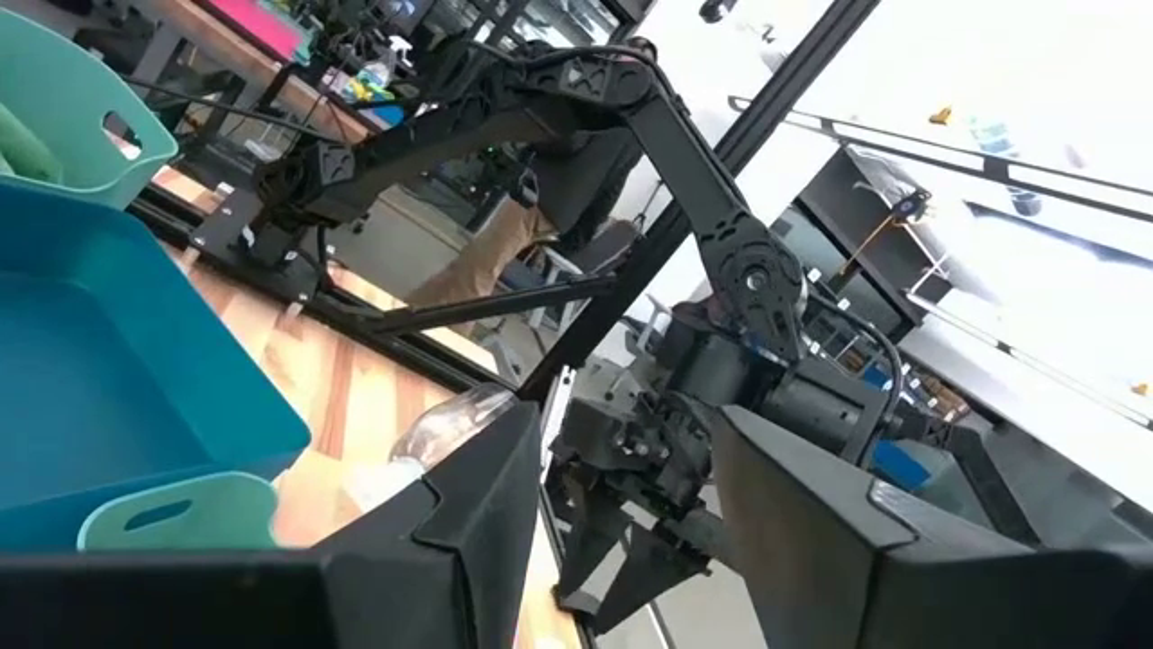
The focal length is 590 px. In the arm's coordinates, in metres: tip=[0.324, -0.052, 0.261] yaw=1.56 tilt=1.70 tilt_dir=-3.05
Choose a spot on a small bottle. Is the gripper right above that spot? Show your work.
Small bottle: pixel (454, 420)
Where the gripper would land: below the picture
Offset right in the picture ≈ -0.016 m
Offset up in the picture ≈ 0.406 m
Picture right, in the arm's axes = (cos(yaw), sin(yaw)) = (cos(1.56), sin(1.56)) = (0.011, 1.000)
Picture up, in the arm's axes = (-sin(yaw), cos(yaw)) = (-1.000, 0.011)
Move = offset right · picture right + offset up · picture up = -0.016 · (0.011, 1.000) + 0.406 · (-1.000, 0.011) = (-0.406, -0.012) m
New position = tip + move = (0.324, -0.052) + (-0.406, -0.012) = (-0.082, -0.064) m
Distance to move = √((-0.406)² + (-0.012)²) = 0.406 m
Lined up (within 0.02 m)? 0.406 ≥ 0.02, so no
